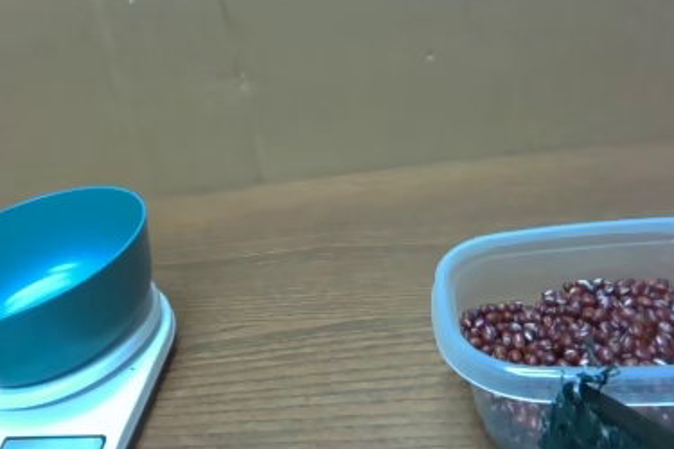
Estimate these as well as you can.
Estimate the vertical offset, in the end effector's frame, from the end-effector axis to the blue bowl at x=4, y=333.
4.9 inches down
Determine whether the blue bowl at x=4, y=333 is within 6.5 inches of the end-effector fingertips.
no
